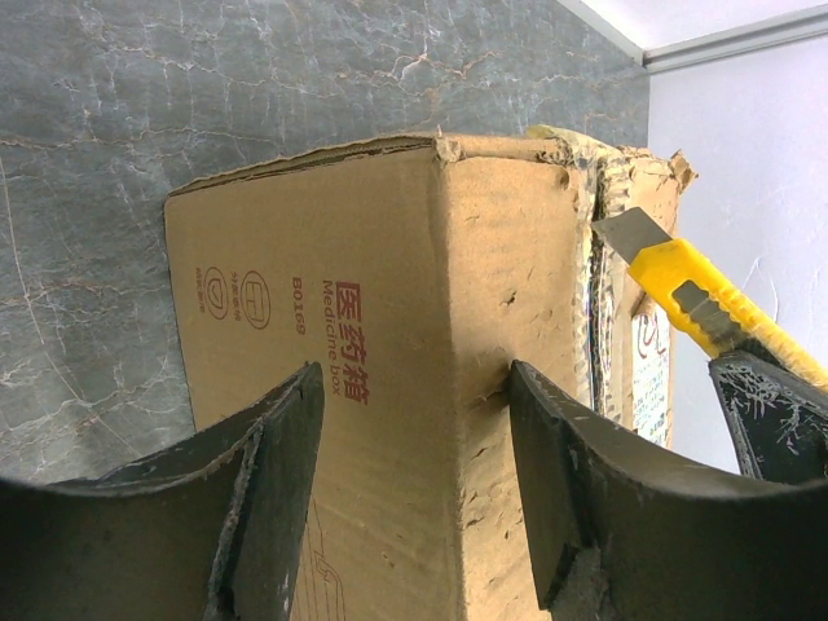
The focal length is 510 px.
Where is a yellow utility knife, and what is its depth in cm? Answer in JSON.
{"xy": [703, 303], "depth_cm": 16.9}
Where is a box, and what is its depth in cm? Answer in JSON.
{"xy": [412, 264], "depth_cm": 12.8}
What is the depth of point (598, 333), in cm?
18.9
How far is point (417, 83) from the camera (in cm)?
37.3
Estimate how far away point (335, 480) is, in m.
0.17
